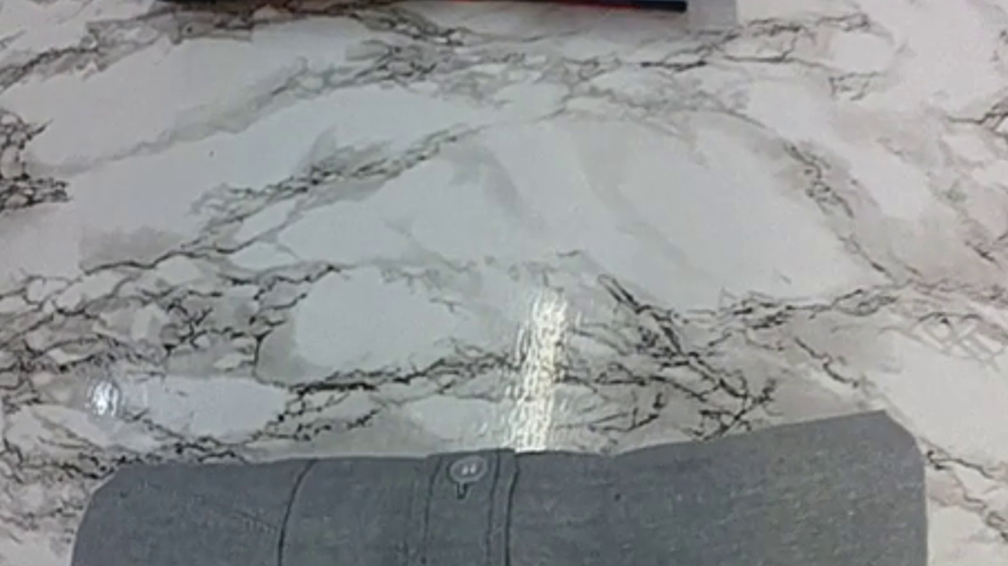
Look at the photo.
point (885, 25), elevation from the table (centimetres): 0.0
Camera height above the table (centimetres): 27.2
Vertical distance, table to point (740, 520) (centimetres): 5.5
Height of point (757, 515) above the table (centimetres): 5.6
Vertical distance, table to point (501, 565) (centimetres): 5.6
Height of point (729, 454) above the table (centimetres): 5.1
